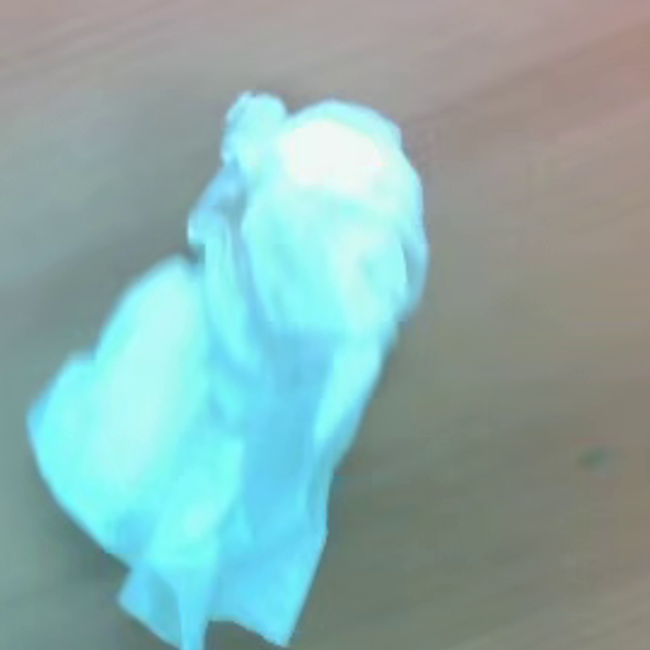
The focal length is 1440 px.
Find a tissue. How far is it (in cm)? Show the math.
Pixel: (238, 370)
Edge pixels: (109, 319), (364, 415)
Apparent size = √((364 - 109)² + (415 - 319)²) = 272 px
Actual size ≈ 4.9 cm
Depth = focal length × actual size / apparent size = 1440 × 4.9 / 272 = 25.9 cm
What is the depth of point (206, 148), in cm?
28.0
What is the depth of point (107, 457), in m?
0.251
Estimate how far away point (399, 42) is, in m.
0.280
